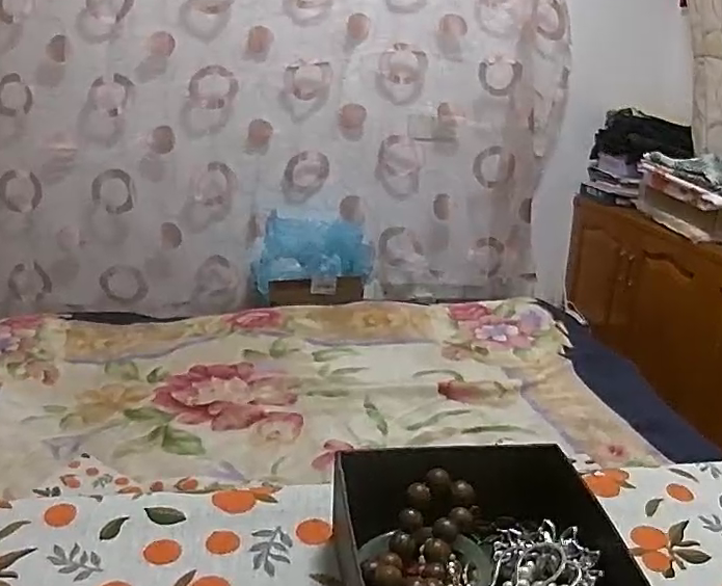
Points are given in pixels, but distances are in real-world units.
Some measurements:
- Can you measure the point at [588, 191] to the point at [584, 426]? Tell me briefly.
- ~146 cm
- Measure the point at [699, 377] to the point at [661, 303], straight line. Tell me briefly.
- Somewhere around 29 cm.
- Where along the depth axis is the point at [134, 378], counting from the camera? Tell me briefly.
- Roughly 120 cm from the viewpoint.
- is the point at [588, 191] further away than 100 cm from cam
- yep
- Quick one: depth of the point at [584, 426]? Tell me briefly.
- That's 107 cm.
